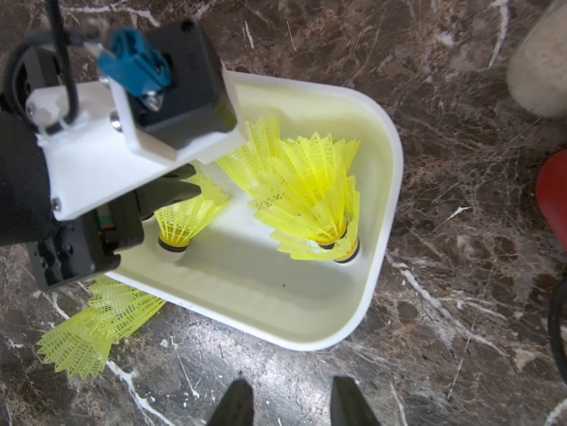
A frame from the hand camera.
Prompt: Which way should I jog the tool to line it up with the storage box at (396,177), left or right?
Response: right

Prompt: Self-check: in my camera frame, up or down to aim at the storage box at (396,177)?
Response: up

